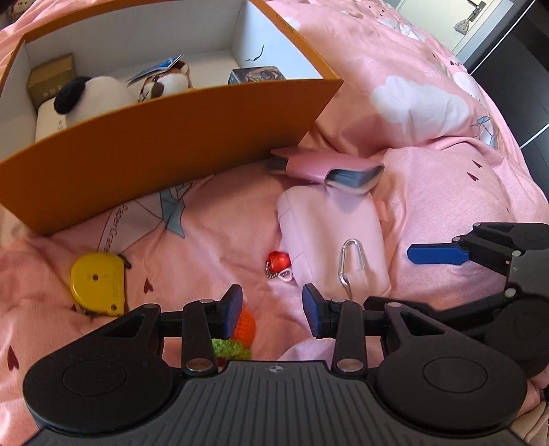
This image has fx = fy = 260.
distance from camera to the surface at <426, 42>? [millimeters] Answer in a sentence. The surface at <426, 42> sits 624 millimeters from the camera.
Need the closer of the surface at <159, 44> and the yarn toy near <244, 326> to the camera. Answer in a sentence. Of the surface at <159, 44> and the yarn toy near <244, 326>, nearest the camera position is the yarn toy near <244, 326>.
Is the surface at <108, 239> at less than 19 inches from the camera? Yes.
